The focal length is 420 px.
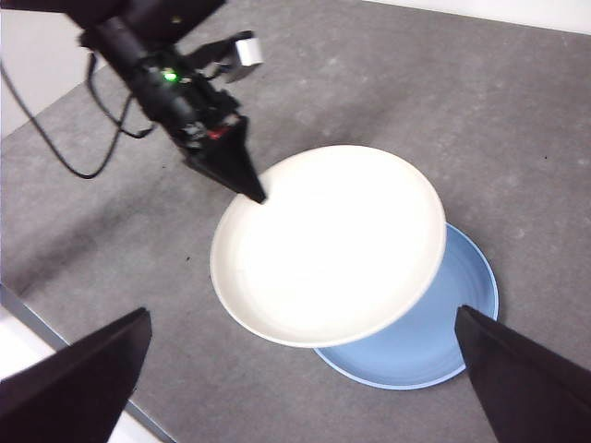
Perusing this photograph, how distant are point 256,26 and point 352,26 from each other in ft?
0.639

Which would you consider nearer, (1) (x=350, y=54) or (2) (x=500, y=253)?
(2) (x=500, y=253)

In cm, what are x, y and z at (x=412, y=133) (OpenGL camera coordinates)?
(15.3, 12.2, -58.3)

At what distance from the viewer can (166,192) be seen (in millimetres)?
587

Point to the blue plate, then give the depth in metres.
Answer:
(426, 330), 0.412 metres

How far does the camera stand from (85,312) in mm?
488

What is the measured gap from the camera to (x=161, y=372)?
43.1 centimetres

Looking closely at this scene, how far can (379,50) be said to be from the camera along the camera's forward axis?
0.718 meters

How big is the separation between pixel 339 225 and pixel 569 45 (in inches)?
21.49

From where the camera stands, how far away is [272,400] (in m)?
0.397

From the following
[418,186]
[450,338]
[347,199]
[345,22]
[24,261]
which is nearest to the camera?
[418,186]

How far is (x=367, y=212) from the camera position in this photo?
14.19 inches

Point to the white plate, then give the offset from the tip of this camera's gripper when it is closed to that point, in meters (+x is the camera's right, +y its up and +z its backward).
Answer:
[328, 242], offset (0.021, 0.010, -0.240)

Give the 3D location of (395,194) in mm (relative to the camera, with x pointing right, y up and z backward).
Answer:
(78, 22, -351)

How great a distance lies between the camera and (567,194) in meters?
0.483

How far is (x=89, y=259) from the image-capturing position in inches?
21.09

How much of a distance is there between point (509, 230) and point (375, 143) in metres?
0.210

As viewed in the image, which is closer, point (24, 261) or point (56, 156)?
point (24, 261)

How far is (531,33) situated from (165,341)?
2.339 feet
